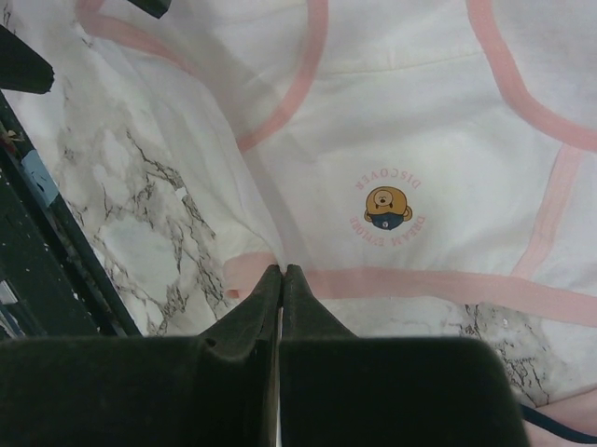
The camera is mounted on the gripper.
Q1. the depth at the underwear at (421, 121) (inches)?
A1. 6.8 in.

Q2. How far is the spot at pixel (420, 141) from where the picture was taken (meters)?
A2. 0.174 m.

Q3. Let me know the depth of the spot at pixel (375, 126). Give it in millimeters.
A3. 176 mm.

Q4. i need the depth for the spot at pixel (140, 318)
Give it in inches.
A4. 9.1 in.

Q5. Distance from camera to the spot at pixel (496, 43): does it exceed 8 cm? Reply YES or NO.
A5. YES.

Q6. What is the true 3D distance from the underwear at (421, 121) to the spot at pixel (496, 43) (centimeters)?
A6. 4.4 cm.

